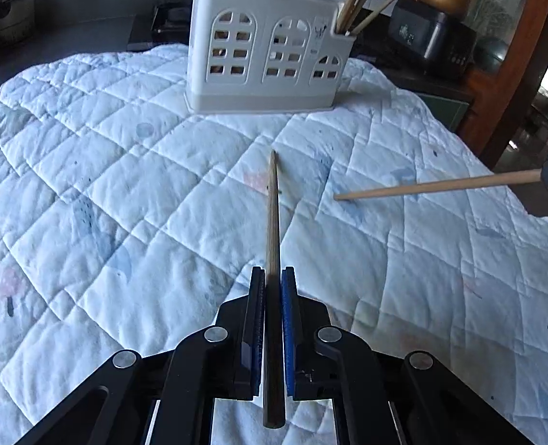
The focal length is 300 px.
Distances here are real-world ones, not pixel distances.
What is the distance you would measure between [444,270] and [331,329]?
0.620 ft

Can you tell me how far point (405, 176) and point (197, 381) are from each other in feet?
0.991

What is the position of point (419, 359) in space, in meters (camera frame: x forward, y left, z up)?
(0.067, -0.039, -0.038)

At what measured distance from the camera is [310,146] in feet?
0.984

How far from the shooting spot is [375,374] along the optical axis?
0.064 metres

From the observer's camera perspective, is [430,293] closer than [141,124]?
Yes

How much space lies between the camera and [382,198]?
26.7cm

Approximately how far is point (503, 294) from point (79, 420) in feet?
1.022

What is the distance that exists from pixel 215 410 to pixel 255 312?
7.9cm

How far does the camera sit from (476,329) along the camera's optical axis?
185 mm

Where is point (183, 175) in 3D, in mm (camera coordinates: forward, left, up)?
(235, 75, 38)

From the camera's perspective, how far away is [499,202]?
0.317 m

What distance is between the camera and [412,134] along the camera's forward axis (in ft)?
1.254

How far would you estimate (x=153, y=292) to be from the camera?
165 millimetres

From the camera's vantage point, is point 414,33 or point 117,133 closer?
point 117,133

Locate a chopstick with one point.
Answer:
(272, 217)

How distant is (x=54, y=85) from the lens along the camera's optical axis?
0.308 meters

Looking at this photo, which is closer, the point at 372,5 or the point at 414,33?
the point at 414,33
